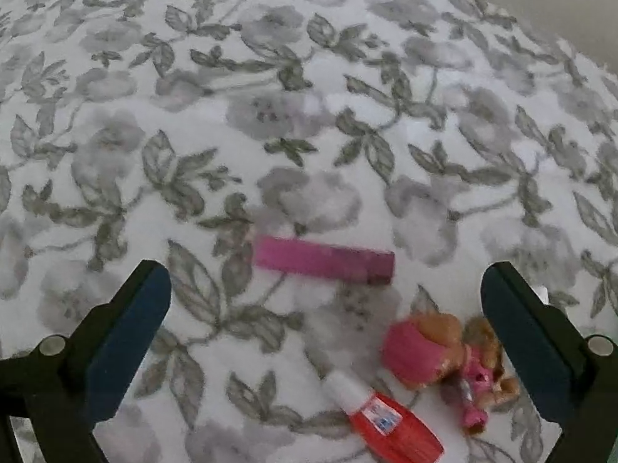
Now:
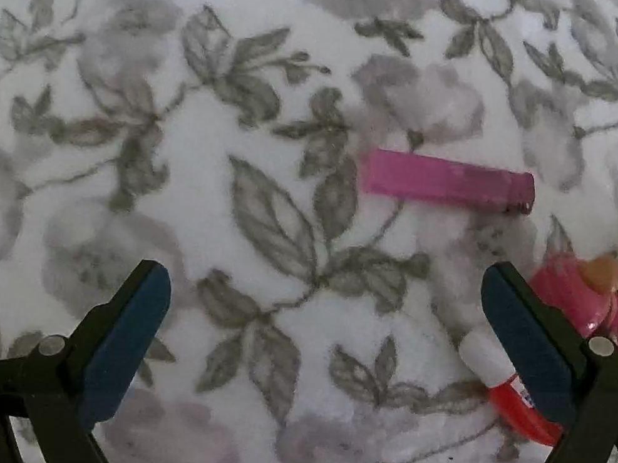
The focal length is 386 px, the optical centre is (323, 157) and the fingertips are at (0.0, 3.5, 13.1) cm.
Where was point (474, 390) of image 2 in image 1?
[342, 420]
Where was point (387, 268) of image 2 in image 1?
[270, 321]
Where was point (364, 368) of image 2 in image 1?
[251, 392]
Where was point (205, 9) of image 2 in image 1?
[160, 133]
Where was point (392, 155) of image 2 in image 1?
[277, 241]
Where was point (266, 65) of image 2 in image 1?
[196, 177]
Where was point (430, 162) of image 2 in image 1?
[306, 247]
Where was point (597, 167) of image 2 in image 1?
[472, 243]
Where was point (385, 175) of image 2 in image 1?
[270, 255]
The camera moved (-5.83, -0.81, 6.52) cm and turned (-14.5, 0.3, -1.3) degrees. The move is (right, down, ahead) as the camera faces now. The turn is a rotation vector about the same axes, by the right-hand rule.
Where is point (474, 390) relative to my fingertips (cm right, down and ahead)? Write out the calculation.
Same point in image 1: (342, 420)
Lens distortion: too large to triangulate
Depth ≈ 13.6 cm
Right of the camera ≈ 6.6 cm
Down from the camera ≈ 10.1 cm
From the fingertips = (right, down, depth) - fingertips = (6.6, 10.1, 13.6) - (0.0, 3.5, 13.1) = (6.6, 6.6, 0.5) cm
Between the fingers? no
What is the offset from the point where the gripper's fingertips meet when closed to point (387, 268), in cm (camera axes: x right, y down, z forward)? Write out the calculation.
Same point in image 1: (270, 321)
Lens distortion: significant, but it mostly cancels in the depth
With the camera's turn undone = (270, 321) rotated by (14.5, -0.3, 1.3) degrees = (269, 214)
Parallax in x = 269 - 387 = -118 px
Pixels from centre = 269 - 323 = -54 px
Depth = (focal length × move right - pixels from centre × move ahead) / parallax = (386 × (-5.83) - (-54) × 6.52) / (-118) = (-2250.38 - (-352.08)) / (-118) = -1898.3 / (-118) = 16.1 cm
Right of the camera ≈ 2.8 cm
Down from the camera ≈ 4.8 cm
From the fingertips = (right, down, depth) - fingertips = (2.8, 4.8, 16.1) - (0.0, 3.5, 13.1) = (2.8, 1.3, 3.0) cm
Between the fingers? no
